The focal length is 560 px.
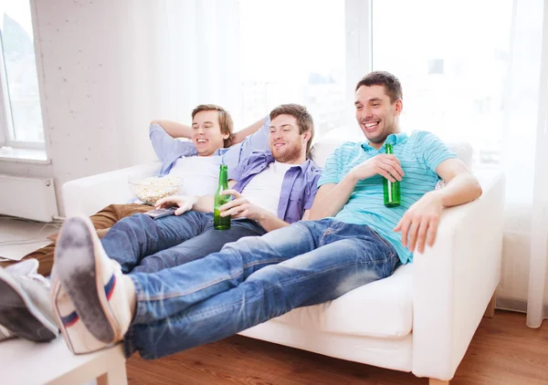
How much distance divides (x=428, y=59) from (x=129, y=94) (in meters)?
1.86

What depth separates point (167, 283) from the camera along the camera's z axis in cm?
139

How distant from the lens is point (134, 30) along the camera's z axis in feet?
11.1

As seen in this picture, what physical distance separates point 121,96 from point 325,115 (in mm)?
1489

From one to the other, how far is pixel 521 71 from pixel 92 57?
2.75 meters

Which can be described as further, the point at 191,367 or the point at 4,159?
the point at 4,159

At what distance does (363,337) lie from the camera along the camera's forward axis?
177 cm

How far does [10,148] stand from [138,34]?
201cm

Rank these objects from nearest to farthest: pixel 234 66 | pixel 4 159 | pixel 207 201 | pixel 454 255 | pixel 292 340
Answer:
pixel 454 255 < pixel 292 340 < pixel 207 201 < pixel 234 66 < pixel 4 159

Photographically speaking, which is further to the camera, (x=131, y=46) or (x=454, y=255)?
(x=131, y=46)

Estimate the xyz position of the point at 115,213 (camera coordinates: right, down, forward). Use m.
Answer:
(-0.70, 0.09, 2.45)

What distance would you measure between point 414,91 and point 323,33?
1.99 ft

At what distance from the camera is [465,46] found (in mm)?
2537

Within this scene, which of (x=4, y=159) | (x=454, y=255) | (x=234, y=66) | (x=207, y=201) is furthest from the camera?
(x=4, y=159)

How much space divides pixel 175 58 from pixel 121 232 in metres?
1.56

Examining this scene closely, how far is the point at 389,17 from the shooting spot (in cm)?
274

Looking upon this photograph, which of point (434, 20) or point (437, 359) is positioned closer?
point (437, 359)

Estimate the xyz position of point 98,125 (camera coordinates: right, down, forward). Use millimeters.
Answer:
(-1228, -469, 3898)

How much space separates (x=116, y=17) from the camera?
344 cm

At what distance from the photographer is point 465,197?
1779 mm

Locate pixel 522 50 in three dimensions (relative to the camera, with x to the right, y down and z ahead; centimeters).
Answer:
(101, -58, 227)

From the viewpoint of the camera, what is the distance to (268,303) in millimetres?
1555

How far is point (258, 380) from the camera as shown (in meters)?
2.00
